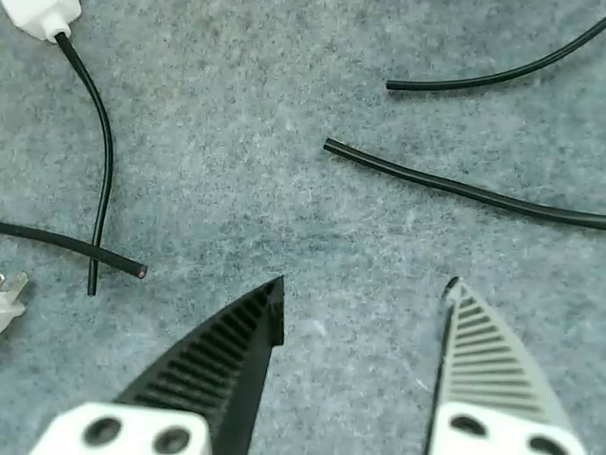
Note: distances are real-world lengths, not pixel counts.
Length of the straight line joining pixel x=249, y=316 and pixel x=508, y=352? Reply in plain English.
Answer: The estimated distance from pixel x=508, y=352 to pixel x=249, y=316 is 0.061 metres.
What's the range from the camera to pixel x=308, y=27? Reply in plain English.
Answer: In this image, the depth of pixel x=308, y=27 is roughly 0.180 metres.
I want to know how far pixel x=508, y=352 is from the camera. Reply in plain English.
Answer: Measured from the camera, pixel x=508, y=352 is 0.095 metres away.
